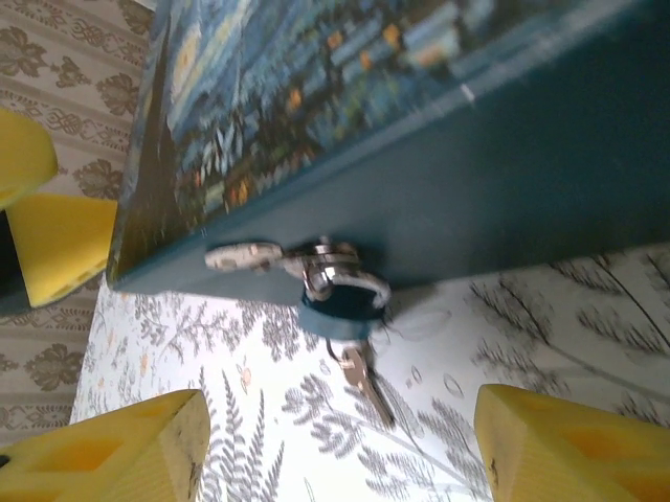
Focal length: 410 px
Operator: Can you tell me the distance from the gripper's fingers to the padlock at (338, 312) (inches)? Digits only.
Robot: 1.0
